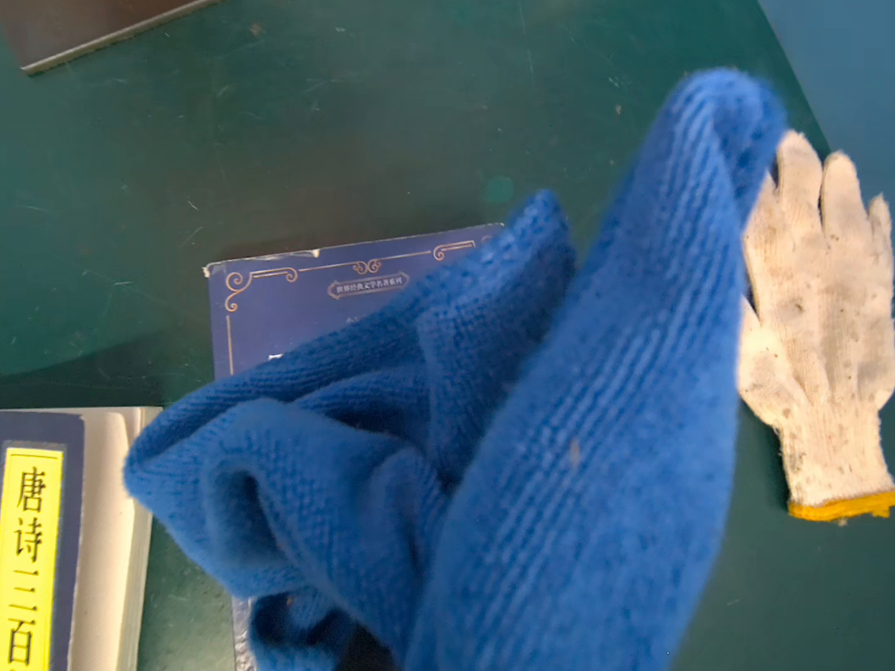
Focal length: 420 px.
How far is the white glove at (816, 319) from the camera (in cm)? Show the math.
Physical size: about 22.0 cm
Endpoints: (809, 142), (825, 521)
Apparent size = sqrt((825 - 809)^2 + (521 - 142)^2) = 379 px
Distance = focal length * physical size / apparent size = 420 * 22.0 / 379 = 24.4 cm
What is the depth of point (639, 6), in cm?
29.1
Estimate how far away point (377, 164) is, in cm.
23.9
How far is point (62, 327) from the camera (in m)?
0.20
